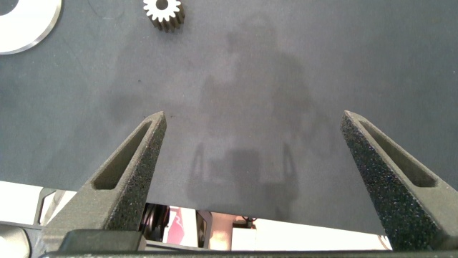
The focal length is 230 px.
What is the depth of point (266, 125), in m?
0.282
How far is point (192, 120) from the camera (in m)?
0.282
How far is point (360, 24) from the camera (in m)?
0.291
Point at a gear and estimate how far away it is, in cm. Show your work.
Position in the image: (162, 17)
Opposite edges: (148, 16), (184, 16)
Apparent size = 184 - 148 = 36 px
True size ~ 4.1 cm
Distance = focal length * true size / apparent size = 230 * 4.1 / 36 = 26.2 cm
